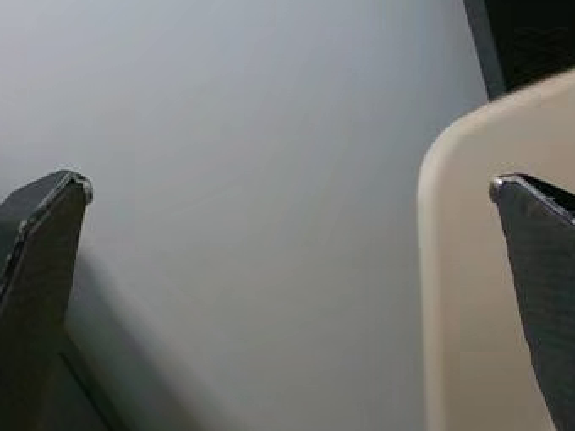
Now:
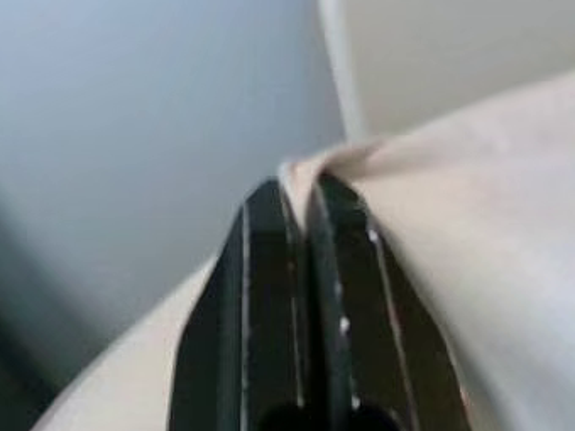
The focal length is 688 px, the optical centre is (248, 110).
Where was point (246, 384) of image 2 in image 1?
on the gripper
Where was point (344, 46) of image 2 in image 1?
[430, 244]
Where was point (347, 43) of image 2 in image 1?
[433, 241]
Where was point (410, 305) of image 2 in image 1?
on the gripper
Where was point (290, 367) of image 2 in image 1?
on the gripper
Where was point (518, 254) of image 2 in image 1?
out of view
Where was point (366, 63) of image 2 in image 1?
[446, 259]
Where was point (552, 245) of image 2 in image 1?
out of view
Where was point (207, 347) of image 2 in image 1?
on the gripper
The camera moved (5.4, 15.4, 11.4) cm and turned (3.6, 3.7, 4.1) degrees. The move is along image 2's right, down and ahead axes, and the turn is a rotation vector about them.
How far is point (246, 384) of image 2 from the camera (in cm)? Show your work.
Match in image 1: it moves with the camera, so can't triangulate
Depth ≈ 6.8 cm
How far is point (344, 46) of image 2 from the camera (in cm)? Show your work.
Match in image 1: (430, 244)
Lens distortion: small
Corrected for the turn = (430, 244) rotated by (-3.6, -3.7, -4.1) degrees = (396, 275)
Parallax in y = 275 − 46 = 229 px
Pixels from centre = 275 − 110 = 165 px
Depth = (focal length × move down − pixels from centre × move ahead) ÷ parallax = (688 × 15.4 − 165 × 11.4) ÷ 229 = (10595.2 − 1881) ÷ 229 = 8714.2 ÷ 229 = 38.1 cm
